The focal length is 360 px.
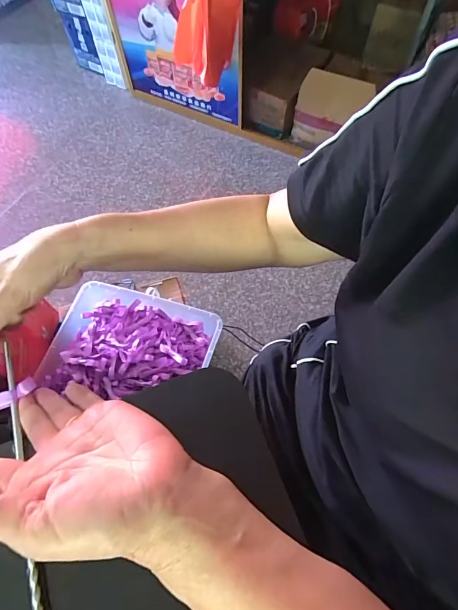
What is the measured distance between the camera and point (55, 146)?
62.33 inches

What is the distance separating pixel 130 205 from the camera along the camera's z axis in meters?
1.376

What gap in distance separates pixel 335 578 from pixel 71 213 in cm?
139.3

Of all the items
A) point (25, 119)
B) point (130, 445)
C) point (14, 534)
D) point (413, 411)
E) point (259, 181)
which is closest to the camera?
point (14, 534)

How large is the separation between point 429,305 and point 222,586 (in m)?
0.187

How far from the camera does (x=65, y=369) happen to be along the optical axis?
0.670 metres

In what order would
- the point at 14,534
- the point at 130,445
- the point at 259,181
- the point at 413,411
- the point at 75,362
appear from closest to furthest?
the point at 14,534
the point at 130,445
the point at 413,411
the point at 75,362
the point at 259,181

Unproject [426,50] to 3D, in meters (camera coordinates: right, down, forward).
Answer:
(0.809, -1.045, 1.429)

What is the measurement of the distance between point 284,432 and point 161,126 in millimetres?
1508

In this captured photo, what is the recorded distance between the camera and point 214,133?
157.8 centimetres

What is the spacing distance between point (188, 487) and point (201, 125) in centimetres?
166.2

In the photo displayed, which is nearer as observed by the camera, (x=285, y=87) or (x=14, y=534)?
(x=14, y=534)

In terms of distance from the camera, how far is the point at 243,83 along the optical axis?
1476mm

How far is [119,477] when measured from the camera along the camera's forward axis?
7.84 inches

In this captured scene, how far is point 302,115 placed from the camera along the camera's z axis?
137.4 centimetres

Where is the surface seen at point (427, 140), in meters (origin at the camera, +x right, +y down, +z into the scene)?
(0.102, -0.085, 0.182)

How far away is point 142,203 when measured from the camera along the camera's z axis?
1.377 meters

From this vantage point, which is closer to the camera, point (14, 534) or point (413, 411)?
point (14, 534)

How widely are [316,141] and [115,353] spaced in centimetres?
119.6

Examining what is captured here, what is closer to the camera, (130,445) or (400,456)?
(130,445)

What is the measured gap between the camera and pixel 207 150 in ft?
4.974

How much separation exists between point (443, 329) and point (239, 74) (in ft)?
5.032

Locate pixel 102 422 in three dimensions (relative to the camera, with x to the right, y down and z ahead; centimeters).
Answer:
(-8.0, 7.4, 23.4)
